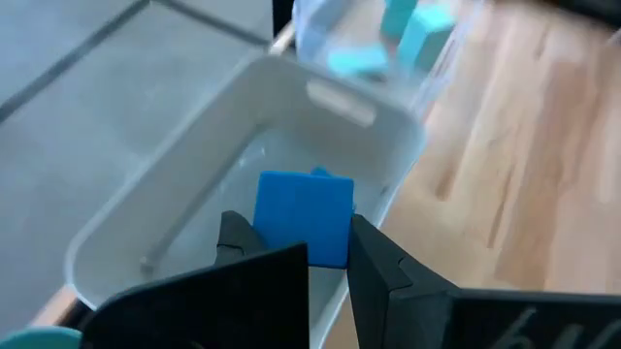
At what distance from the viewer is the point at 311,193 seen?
9.4 centimetres

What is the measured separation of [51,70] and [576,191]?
1.823 m

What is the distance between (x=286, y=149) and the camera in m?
0.278

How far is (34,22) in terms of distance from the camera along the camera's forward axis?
1.479m

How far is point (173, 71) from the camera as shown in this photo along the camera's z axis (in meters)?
1.391

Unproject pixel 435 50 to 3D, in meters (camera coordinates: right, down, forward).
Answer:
(0.117, -0.121, 0.299)

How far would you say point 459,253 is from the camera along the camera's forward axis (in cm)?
25.0

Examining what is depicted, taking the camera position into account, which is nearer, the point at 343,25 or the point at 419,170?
the point at 419,170

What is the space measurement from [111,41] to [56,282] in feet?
3.561

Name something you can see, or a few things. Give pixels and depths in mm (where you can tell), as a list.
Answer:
- white bin (175, 209): 227 mm
- blue block (303, 215): 92 mm
- clear bin (400, 85)

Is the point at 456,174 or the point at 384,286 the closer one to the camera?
the point at 384,286

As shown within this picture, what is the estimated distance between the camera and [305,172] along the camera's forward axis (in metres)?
0.269

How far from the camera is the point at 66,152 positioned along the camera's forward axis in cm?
119.5

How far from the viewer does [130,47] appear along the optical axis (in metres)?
1.443

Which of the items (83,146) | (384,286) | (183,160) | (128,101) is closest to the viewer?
(384,286)

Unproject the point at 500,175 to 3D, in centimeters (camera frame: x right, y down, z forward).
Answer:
(17.1, -0.1, 28.5)

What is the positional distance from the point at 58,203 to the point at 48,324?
1.159m

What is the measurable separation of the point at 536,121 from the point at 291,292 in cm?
35.3
